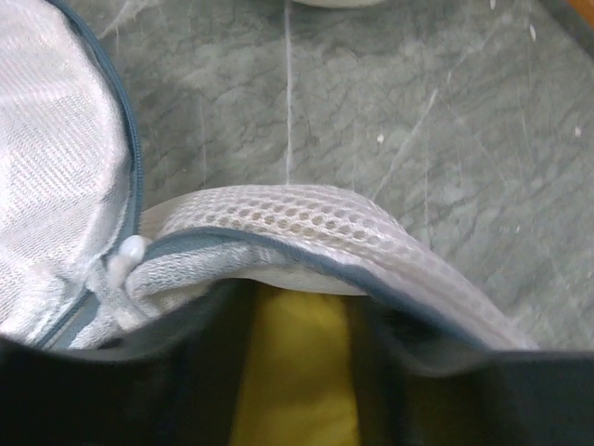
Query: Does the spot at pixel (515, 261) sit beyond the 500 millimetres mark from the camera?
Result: No
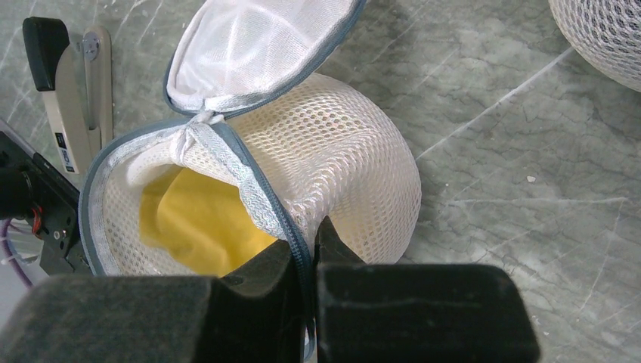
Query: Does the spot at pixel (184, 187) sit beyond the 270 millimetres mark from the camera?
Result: No
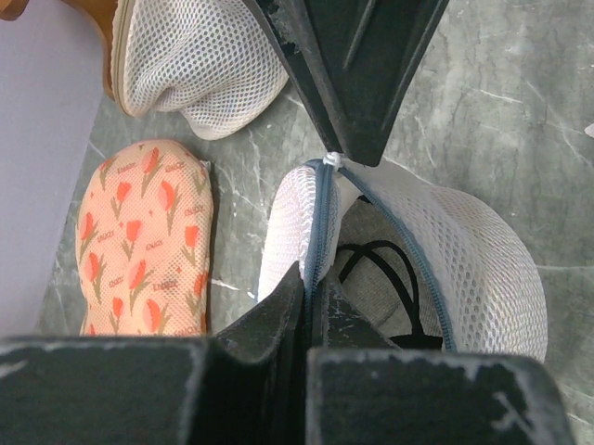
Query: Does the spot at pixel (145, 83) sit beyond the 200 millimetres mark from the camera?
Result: Yes
